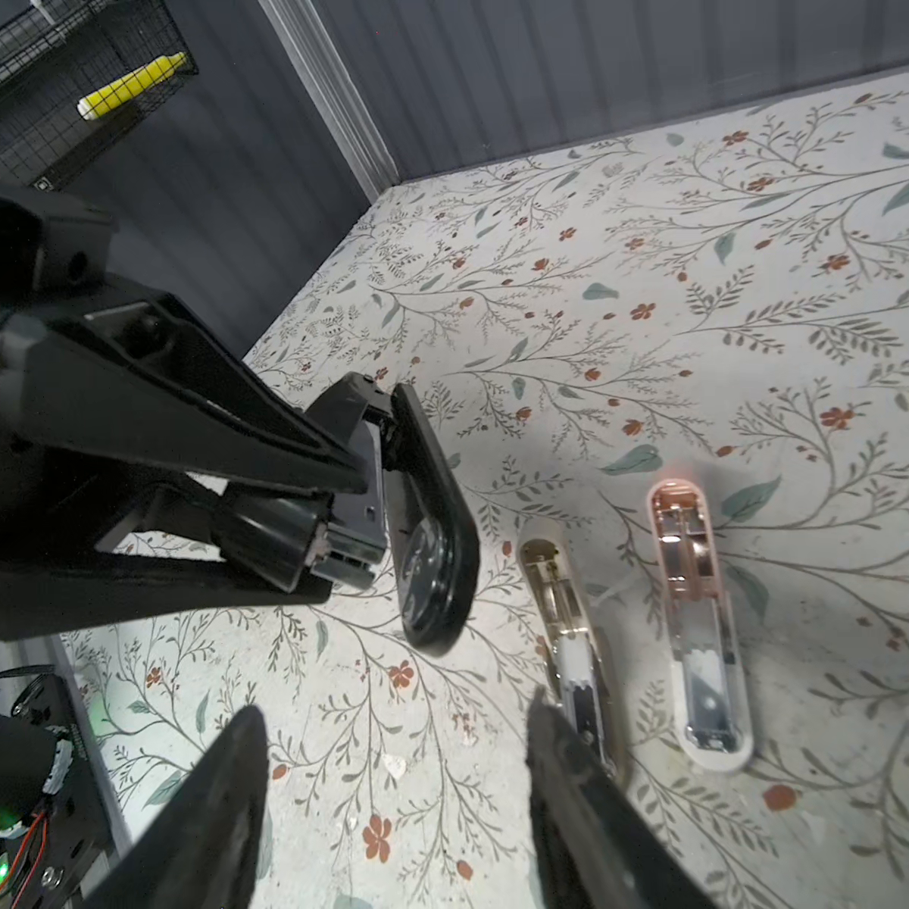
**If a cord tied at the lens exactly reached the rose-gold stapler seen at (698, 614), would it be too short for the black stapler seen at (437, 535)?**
no

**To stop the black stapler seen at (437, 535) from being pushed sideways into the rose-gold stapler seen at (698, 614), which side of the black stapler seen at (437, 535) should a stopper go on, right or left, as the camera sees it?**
right

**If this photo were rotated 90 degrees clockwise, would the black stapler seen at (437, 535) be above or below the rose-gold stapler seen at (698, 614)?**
above

